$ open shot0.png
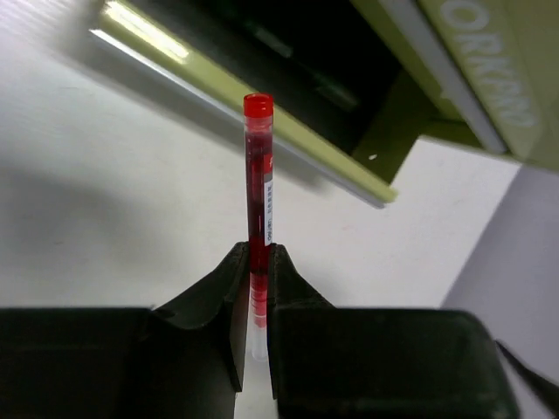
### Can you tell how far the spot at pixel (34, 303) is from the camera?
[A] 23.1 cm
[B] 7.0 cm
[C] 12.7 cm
[A]

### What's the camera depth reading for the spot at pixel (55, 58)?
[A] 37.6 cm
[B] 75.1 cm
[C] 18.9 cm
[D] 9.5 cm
[C]

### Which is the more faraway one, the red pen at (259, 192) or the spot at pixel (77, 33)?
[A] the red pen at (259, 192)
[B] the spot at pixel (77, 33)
[B]

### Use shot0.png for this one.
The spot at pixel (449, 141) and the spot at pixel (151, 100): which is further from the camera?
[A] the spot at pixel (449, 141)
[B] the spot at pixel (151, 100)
[A]

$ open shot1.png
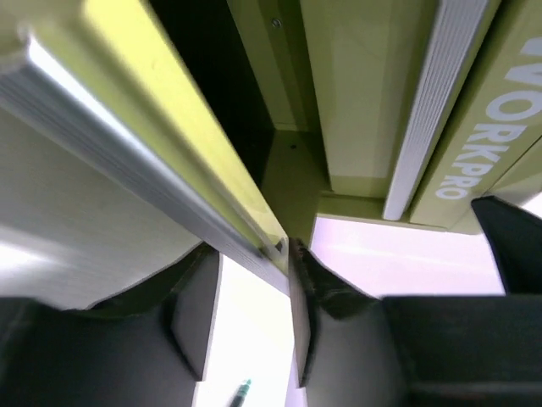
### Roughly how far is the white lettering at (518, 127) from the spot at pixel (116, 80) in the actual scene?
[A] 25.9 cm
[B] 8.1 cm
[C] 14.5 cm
[C]

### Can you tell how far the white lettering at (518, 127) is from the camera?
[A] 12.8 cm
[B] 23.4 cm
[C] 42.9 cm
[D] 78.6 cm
[A]

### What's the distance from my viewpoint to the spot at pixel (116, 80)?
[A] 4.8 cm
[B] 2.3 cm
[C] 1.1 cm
[A]

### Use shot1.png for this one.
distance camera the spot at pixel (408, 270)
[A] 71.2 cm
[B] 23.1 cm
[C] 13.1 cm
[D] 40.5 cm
[A]

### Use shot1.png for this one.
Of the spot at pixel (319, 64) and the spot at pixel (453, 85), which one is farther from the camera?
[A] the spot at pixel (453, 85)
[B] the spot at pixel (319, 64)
[B]

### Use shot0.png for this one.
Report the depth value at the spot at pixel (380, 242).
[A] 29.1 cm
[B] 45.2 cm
[B]

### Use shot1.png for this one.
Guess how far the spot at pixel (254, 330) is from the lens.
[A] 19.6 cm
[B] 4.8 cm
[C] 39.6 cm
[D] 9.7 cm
[C]

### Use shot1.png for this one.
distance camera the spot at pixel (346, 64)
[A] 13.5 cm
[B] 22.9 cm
[A]

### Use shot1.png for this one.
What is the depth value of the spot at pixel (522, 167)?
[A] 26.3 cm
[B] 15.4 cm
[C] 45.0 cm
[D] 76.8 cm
[B]

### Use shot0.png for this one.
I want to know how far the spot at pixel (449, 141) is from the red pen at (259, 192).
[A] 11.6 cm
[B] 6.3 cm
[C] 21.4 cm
[C]

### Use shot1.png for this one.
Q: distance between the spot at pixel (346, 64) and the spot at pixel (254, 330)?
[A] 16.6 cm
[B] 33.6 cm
[B]

